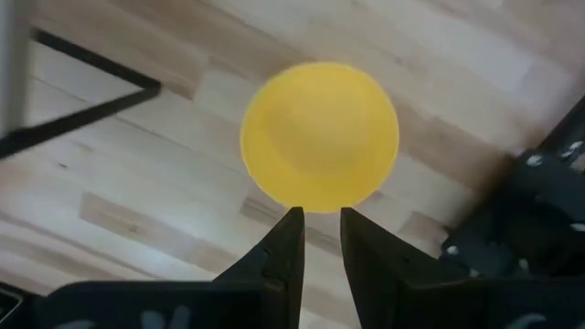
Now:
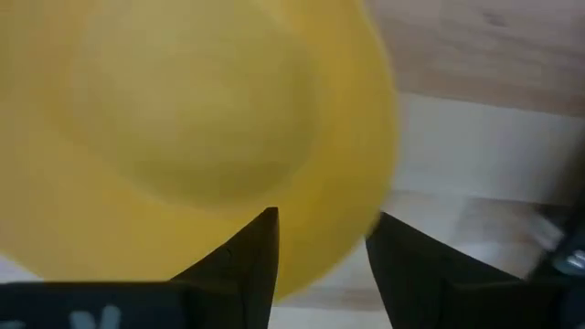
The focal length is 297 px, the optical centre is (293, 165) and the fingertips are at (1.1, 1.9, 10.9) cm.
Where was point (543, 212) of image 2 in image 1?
[444, 228]
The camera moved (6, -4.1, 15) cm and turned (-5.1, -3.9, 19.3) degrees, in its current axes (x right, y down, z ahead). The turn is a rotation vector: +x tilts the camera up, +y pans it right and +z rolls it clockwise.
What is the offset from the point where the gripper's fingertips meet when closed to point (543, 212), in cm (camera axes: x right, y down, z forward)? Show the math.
Match in image 1: (444, 228)
Lens distortion: small
Corrected for the turn = (444, 228) rotated by (5.1, 3.9, -19.3) degrees = (477, 145)
Parallax in y = 145 - 212 = -67 px
Pixels from centre = 145 - 165 = -20 px
Depth = (focal length * move down - pixels from centre * move ahead) / parallax = (297 * (-4.1) - (-20) * 15) / (-67) = (-1217.7 - (-300)) / (-67) = -917.7 / (-67) = 13.7 cm
Right of the camera ~ 11.7 cm
Down from the camera ~ 2.2 cm
Offset = (right, down, depth) - fingertips = (11.7, 2.2, 13.7) - (1.1, 1.9, 10.9) = (10.6, 0.3, 2.8) cm
Would the fingertips close on that exact spot? no
